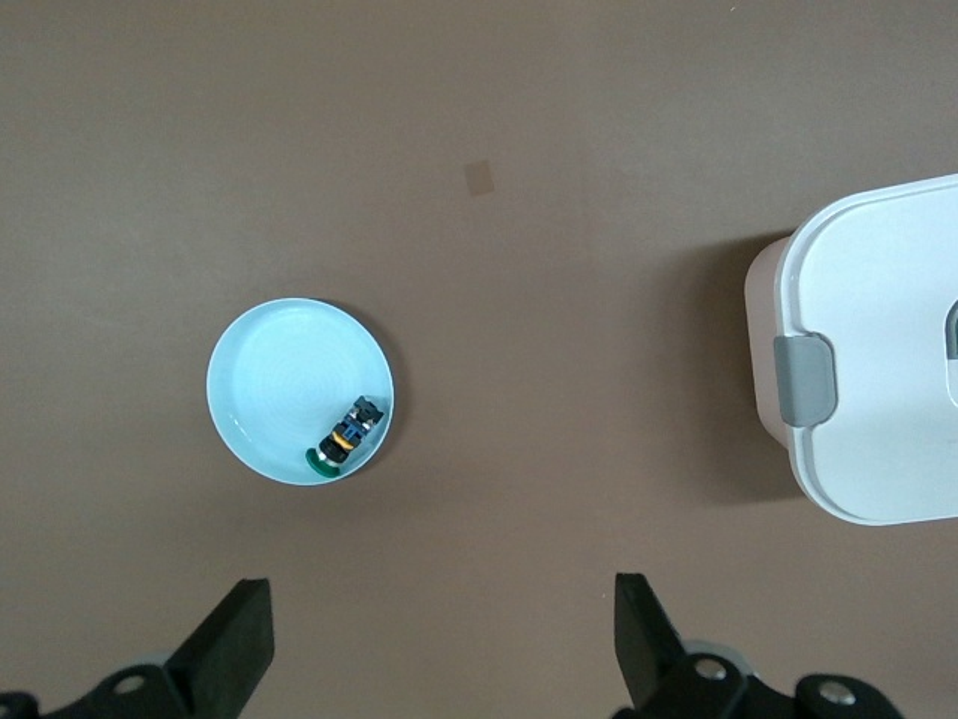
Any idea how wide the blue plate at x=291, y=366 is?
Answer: about 7.3 inches
